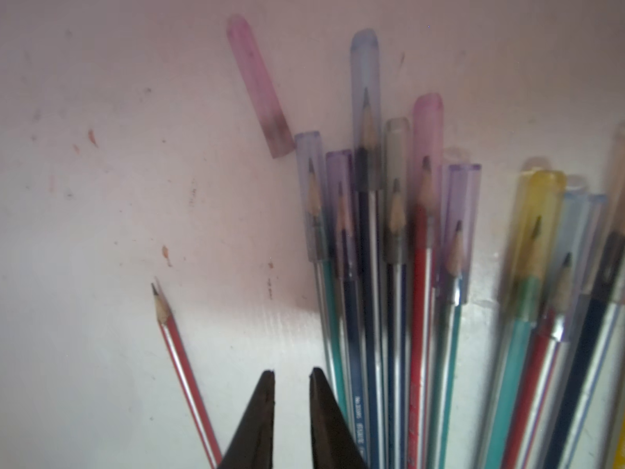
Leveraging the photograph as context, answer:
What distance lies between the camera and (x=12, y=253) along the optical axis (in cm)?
15.6

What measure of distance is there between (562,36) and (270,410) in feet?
0.445

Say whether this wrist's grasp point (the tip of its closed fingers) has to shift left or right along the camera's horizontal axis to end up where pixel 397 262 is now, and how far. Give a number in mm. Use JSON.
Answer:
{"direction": "right", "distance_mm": 40}

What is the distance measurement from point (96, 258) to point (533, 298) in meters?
0.211

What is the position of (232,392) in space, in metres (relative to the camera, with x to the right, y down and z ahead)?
(-0.046, 0.084, 0.146)

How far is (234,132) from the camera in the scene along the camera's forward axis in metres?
0.111

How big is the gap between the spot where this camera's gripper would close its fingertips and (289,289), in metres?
0.039

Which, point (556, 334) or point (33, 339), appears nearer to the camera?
point (556, 334)

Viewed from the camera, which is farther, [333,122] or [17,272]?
[17,272]

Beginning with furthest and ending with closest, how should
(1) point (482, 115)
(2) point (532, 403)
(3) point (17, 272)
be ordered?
(3) point (17, 272) → (2) point (532, 403) → (1) point (482, 115)

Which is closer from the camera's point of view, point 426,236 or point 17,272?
point 426,236

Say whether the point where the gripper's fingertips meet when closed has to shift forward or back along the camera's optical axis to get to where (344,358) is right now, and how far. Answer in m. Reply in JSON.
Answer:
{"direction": "forward", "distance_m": 0.031}

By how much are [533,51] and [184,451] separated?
0.834 ft

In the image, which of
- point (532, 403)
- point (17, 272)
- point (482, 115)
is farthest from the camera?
point (17, 272)

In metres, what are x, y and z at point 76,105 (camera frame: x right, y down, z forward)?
(-0.117, -0.060, 0.122)

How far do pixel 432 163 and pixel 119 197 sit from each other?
0.484ft

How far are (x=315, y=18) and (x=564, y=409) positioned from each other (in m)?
0.171

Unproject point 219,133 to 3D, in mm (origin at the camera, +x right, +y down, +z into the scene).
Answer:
(-41, -41, 112)

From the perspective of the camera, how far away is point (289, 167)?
110 millimetres

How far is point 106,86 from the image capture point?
0.117m

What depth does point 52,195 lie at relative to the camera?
0.138 metres

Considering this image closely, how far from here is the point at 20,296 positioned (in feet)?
0.539

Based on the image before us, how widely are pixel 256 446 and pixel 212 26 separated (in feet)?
0.438

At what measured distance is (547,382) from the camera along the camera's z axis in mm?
111

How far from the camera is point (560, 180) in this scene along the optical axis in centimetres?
9.4

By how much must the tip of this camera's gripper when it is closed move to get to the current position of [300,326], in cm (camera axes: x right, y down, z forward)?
(0.0, -0.9, 3.2)

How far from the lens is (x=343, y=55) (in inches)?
3.81
